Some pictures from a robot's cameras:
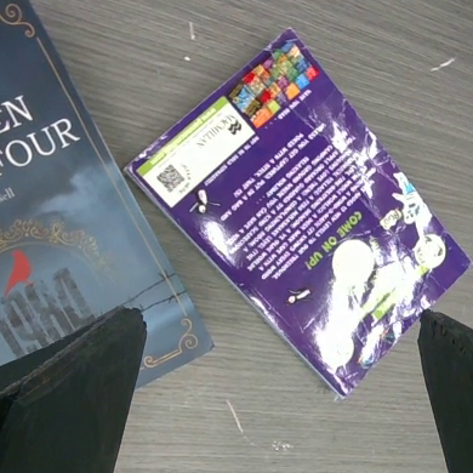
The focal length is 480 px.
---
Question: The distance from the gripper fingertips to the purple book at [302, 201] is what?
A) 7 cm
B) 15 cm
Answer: B)

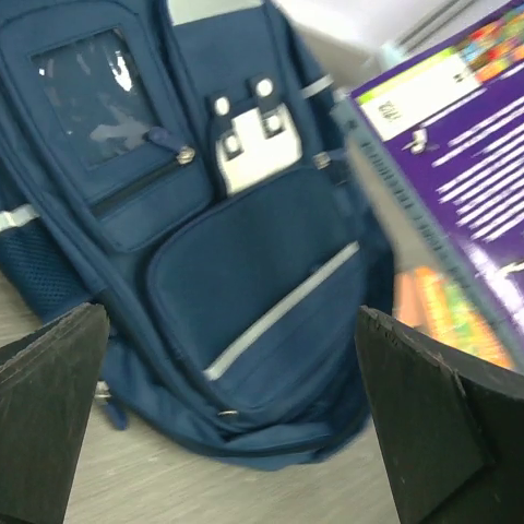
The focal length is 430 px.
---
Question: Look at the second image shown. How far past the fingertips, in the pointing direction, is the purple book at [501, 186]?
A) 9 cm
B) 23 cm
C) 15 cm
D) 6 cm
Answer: A)

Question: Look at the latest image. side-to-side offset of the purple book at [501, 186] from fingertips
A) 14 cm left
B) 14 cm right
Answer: B)

